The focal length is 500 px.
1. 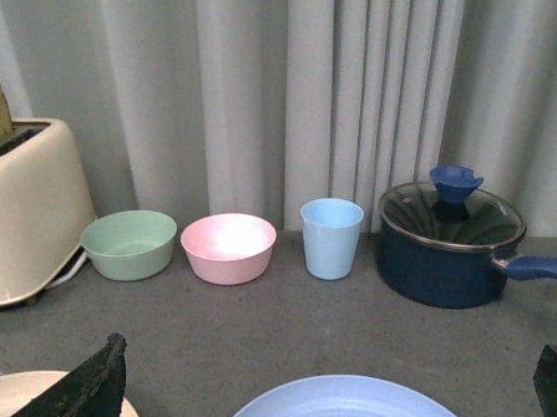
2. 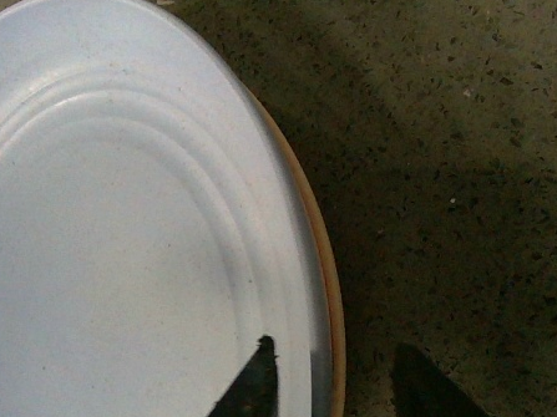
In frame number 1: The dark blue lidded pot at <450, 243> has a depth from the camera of 0.52 metres.
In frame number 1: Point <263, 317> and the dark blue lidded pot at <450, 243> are 0.21 metres apart.
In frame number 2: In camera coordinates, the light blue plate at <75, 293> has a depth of 0.17 metres.
